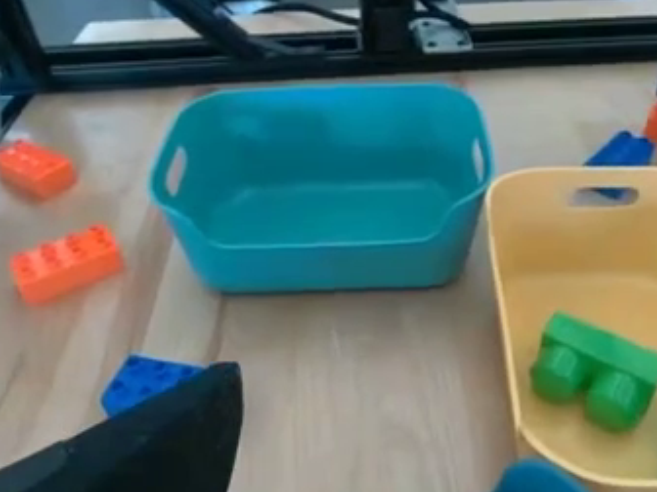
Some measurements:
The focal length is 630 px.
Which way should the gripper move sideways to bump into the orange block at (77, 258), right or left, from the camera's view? left
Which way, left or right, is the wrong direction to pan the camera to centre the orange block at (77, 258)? right
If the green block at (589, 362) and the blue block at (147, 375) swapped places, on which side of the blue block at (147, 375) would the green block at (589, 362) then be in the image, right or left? left
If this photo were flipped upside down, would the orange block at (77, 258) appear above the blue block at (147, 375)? no
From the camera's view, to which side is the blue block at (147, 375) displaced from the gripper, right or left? left
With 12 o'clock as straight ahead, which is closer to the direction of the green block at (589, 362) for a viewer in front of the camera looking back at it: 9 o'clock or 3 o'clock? 9 o'clock
